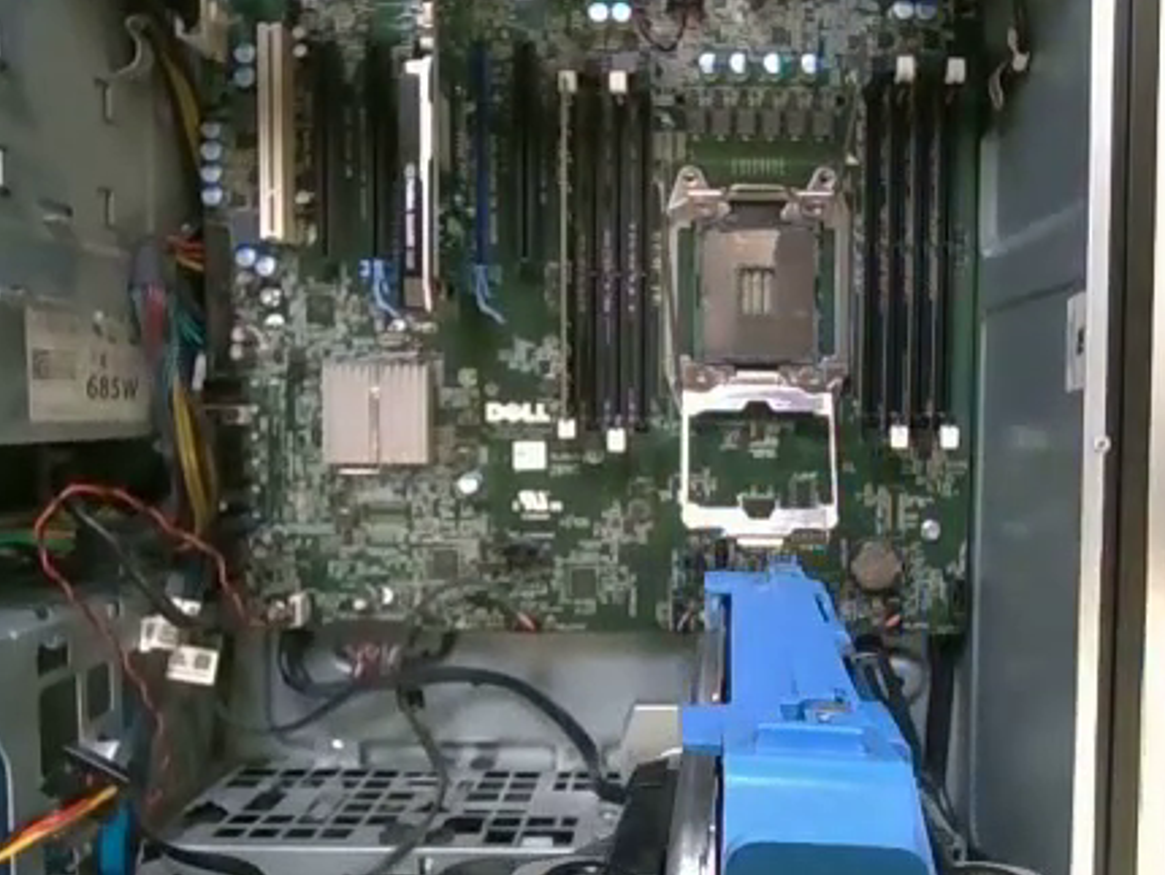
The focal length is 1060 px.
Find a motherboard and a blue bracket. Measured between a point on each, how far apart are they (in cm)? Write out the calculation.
Motherboard: at (594, 215), depth ≈ 43.8 cm
Blue bracket: at (824, 833), depth ≈ 9.5 cm
Offset in the image plane ≈ 15.0 cm
Depth offset = 43.8 − 9.5 = 34.3 cm
Total distance = √(offset in the image plane² + depth offset²) = √(15.0² + 34.3²) = 37.4 cm
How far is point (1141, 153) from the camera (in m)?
0.294
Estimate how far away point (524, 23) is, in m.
0.436
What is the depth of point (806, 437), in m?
0.447
